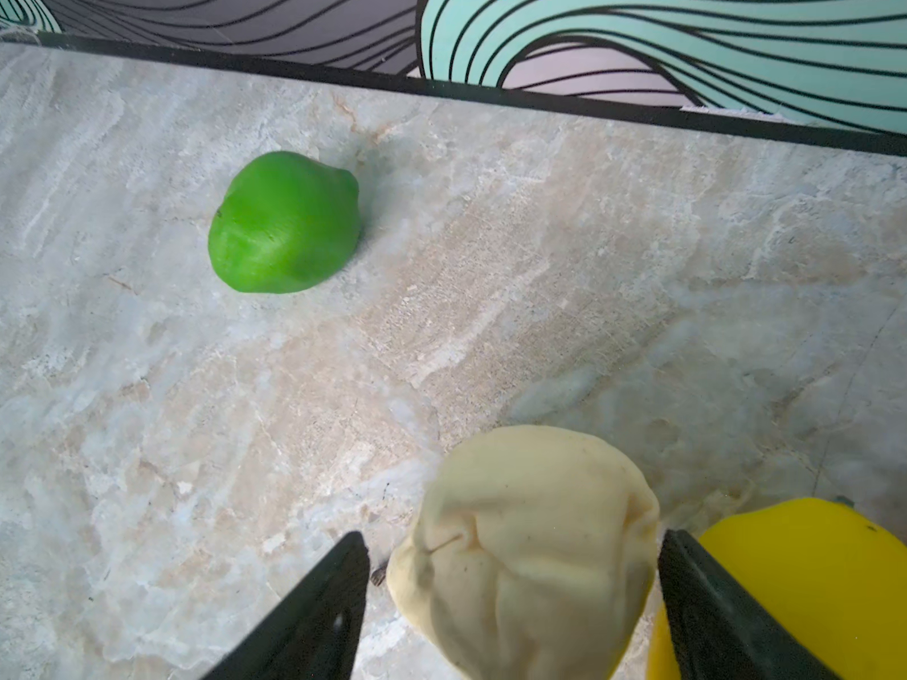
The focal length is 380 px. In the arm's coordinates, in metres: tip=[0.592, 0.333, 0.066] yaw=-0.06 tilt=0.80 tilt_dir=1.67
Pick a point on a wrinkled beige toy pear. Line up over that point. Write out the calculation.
Wrinkled beige toy pear: pixel (532, 504)
Spot straight below the gripper: (509, 553)
Error right in the picture ≈ 0.006 m
Error up in the picture ≈ 0.010 m
Picture right, in the arm's axes = (cos(yaw), sin(yaw)) = (cos(-0.06), sin(-0.06)) = (0.998, -0.060)
Picture up, in the arm's axes = (-sin(yaw), cos(yaw)) = (0.060, 0.998)
Move = error right × picture right + error up × picture up = 0.006 × (0.998, -0.060) + 0.010 × (0.060, 0.998) = (0.007, 0.010) m
New position = tip + move = (0.592, 0.333) + (0.007, 0.010) = (0.599, 0.343) m
Distance to move = √(0.007² + 0.010²) = 0.012 m
Lined up to begin with (within 0.02 m)? 0.012 < 0.02, so yes
